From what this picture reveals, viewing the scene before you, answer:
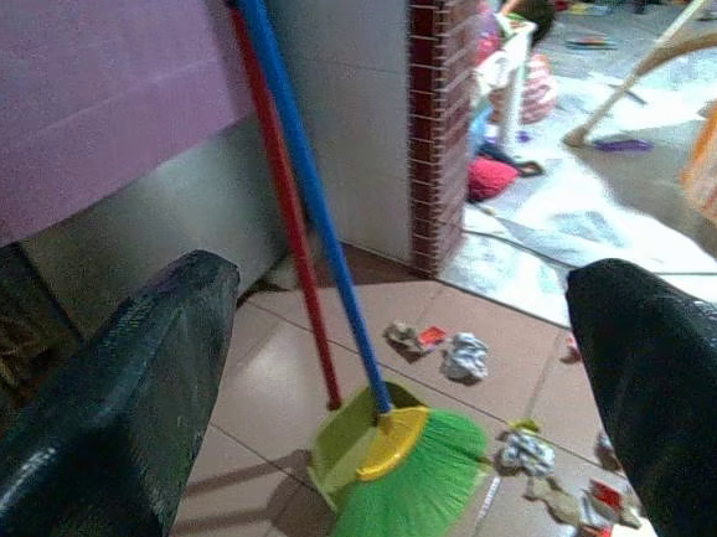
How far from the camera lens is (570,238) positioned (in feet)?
4.376

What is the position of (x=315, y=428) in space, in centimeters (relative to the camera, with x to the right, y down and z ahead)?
(-8.4, 31.5, 99.7)

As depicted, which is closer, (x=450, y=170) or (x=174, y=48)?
(x=174, y=48)

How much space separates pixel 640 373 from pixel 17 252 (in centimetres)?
86.2

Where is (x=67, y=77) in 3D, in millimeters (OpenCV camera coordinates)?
(-407, -267, 687)

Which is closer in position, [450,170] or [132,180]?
[132,180]

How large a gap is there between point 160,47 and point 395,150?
1.686ft

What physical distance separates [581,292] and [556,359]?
1.054m

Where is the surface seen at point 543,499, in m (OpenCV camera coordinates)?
(0.314, 0.390, 0.859)

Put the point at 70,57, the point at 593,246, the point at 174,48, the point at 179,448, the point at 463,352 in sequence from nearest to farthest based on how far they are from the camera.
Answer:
the point at 179,448 < the point at 70,57 < the point at 174,48 < the point at 463,352 < the point at 593,246

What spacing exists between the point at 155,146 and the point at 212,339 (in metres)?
0.849

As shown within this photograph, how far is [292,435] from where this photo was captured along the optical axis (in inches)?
38.92

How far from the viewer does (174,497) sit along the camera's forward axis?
74 mm

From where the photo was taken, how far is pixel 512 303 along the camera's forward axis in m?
1.186

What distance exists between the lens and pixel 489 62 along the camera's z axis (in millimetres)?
1219

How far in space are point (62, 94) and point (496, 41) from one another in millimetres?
1011

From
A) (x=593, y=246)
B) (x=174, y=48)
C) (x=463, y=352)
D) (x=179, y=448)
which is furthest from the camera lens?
(x=593, y=246)

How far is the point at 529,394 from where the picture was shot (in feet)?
3.304

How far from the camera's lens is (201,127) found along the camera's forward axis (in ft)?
2.987

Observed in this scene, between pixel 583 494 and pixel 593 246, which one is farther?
pixel 593 246

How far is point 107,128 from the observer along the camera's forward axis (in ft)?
2.494

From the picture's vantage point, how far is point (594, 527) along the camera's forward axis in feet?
2.692

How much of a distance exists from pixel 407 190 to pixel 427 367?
0.399m
